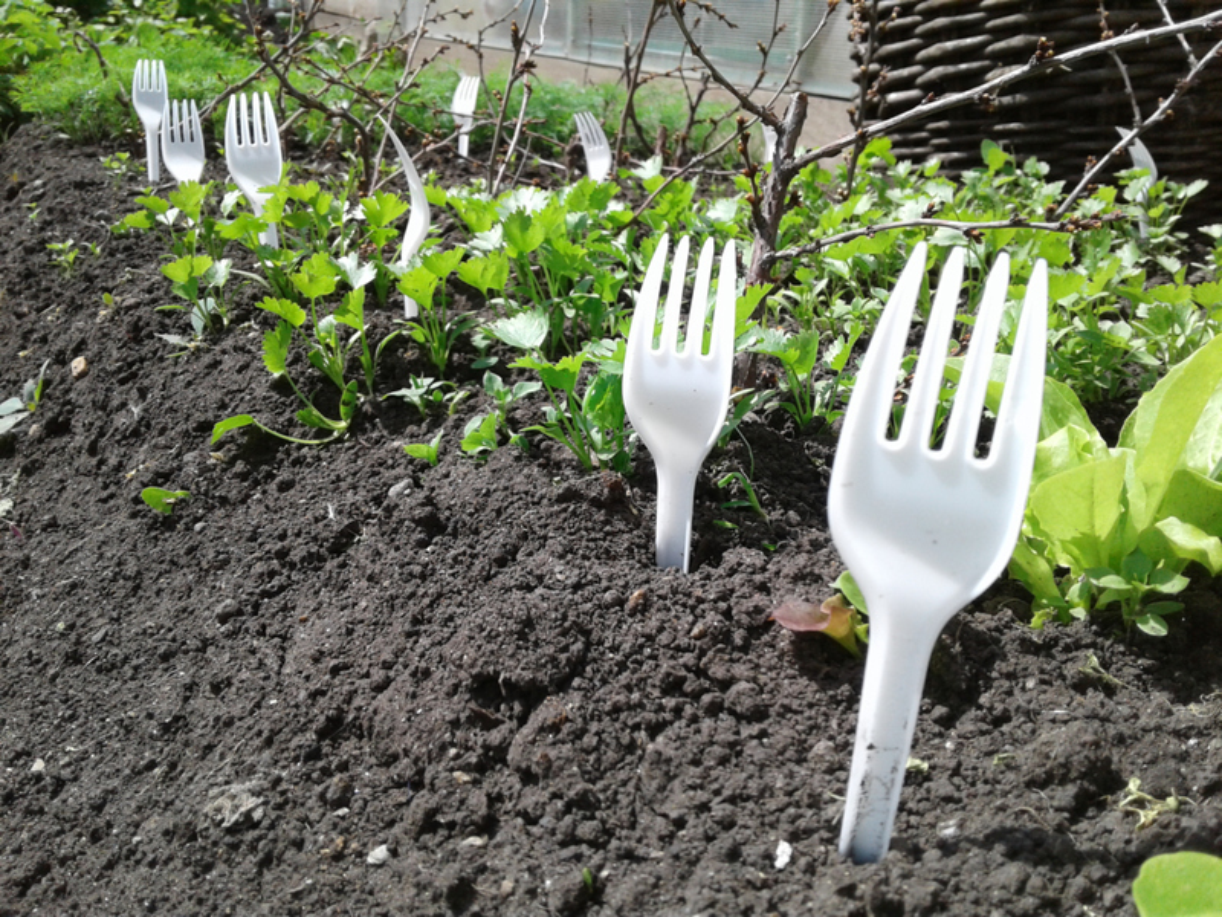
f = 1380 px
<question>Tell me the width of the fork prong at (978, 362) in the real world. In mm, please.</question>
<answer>4 mm.</answer>
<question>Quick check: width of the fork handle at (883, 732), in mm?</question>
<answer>8 mm.</answer>
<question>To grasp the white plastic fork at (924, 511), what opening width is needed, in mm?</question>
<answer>29 mm.</answer>
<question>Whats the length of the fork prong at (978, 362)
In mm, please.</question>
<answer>31 mm.</answer>
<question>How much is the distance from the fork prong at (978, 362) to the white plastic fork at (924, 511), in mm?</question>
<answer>24 mm.</answer>
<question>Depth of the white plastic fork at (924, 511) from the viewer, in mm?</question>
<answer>208 mm.</answer>
